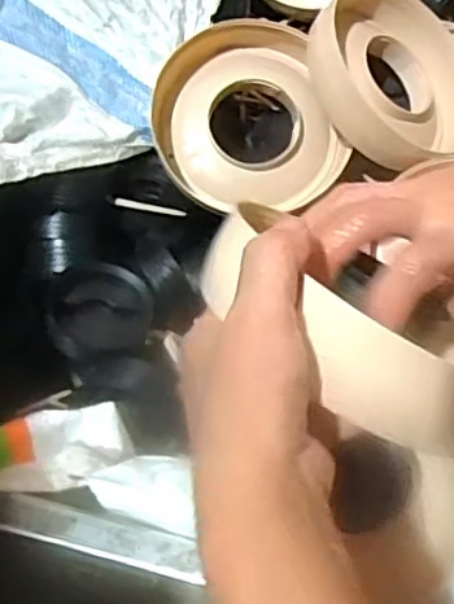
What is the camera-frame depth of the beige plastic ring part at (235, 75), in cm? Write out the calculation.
Edge pixels: (155, 148), (350, 148)
True size parallel to the image plane ~ 15.8 cm
Apparent size = 350 - 155 = 195 px
Focal length ~ 750 px
Depth = focal length * true size / apparent size = 750 * 15.8 / 195 = 60.8 cm
